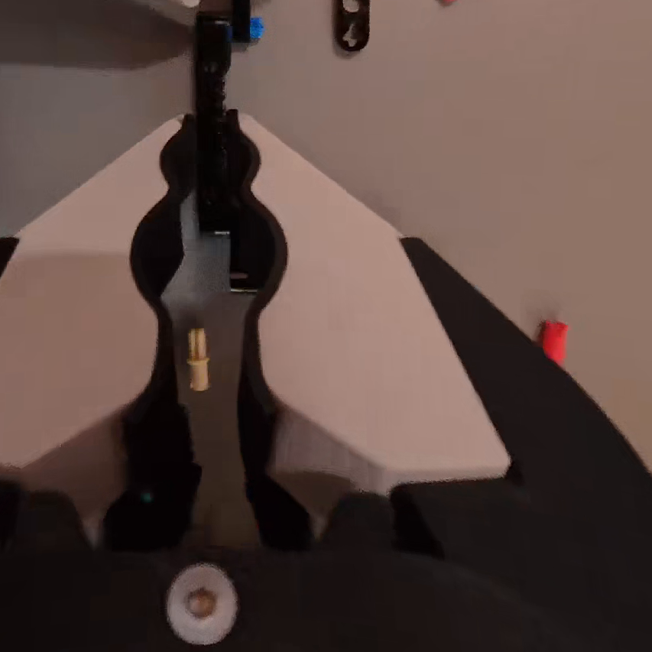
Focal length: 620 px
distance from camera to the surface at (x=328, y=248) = 9.4 cm.
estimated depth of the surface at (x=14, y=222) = 15.2 cm.
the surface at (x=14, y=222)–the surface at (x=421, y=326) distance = 11.9 cm.
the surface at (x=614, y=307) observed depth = 17.3 cm.
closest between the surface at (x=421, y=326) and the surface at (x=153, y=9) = The surface at (x=421, y=326).
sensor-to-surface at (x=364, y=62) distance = 14.4 cm.
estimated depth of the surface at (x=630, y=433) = 18.7 cm.
